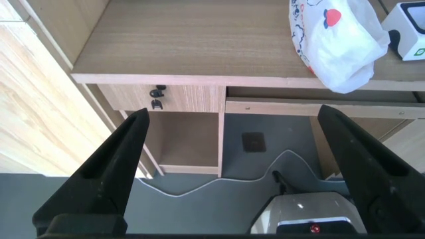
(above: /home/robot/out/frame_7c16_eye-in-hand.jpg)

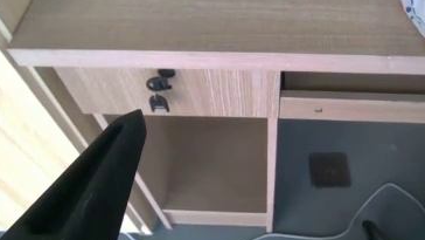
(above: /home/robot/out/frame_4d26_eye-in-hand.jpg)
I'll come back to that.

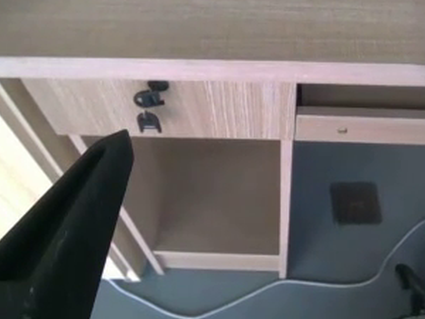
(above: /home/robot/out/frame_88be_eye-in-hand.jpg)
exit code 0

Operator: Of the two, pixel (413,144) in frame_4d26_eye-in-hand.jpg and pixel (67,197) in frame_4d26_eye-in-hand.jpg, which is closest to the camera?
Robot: pixel (67,197) in frame_4d26_eye-in-hand.jpg
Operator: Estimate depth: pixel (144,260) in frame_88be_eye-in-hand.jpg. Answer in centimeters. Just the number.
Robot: 101.4
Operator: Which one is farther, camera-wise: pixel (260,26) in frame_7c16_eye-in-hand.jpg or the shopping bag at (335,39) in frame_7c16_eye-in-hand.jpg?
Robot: pixel (260,26) in frame_7c16_eye-in-hand.jpg
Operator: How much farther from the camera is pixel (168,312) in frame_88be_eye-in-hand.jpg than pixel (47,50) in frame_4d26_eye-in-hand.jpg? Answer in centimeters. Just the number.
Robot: 54.8
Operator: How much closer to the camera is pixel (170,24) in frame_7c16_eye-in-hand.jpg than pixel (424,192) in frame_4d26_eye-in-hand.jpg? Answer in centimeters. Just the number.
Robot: 50.5
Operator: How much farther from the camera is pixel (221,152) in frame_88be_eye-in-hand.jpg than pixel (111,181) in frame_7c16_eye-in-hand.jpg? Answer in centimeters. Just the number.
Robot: 100.4
